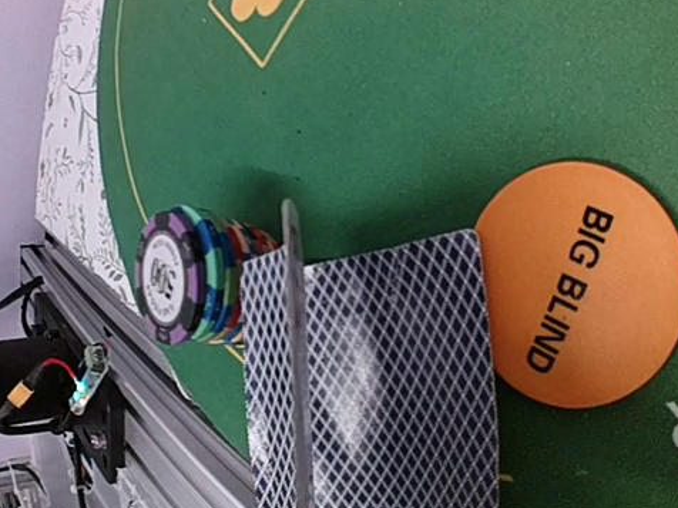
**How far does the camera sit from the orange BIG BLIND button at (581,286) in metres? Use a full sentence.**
Relative to the camera, the orange BIG BLIND button at (581,286) sits at a depth of 0.086m.

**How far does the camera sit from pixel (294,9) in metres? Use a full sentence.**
Relative to the camera, pixel (294,9) sits at a depth of 0.145m.

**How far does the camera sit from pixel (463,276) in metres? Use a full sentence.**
Relative to the camera, pixel (463,276) sits at a depth of 0.101m.

